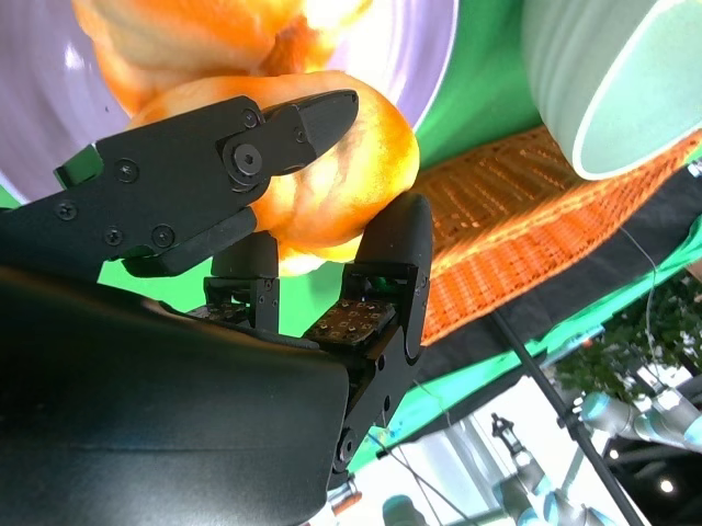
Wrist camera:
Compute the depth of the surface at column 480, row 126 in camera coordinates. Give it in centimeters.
about 31.7 cm
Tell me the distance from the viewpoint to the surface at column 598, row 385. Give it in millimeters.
about 3657 mm
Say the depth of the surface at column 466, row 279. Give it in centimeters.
about 43.9 cm
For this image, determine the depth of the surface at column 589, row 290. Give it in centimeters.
about 99.8 cm
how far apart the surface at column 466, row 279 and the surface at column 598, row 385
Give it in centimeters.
about 392.4 cm
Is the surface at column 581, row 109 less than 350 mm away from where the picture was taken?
yes
